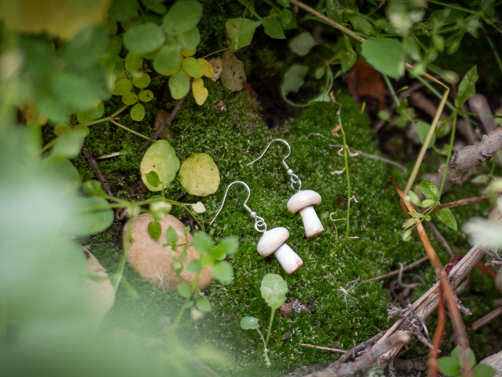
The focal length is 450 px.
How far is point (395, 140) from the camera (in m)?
0.213
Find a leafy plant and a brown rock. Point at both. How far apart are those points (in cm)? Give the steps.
Leafy plant: at (274, 302), depth ≈ 15.4 cm
Brown rock: at (162, 255), depth ≈ 15.7 cm
Difference in the image plane ≈ 4.2 cm
Depth difference = 15.7 - 15.4 = 0.3 cm
Total distance = sqrt(difference in the image plane^2 + depth difference^2) = sqrt(4.2^2 + 0.3^2) = 4.2 cm
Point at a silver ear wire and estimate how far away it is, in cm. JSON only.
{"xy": [252, 213], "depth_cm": 17.2}
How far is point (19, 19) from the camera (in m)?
0.114
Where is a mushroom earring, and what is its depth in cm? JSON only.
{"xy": [300, 197], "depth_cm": 17.1}
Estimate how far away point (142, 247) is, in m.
0.157
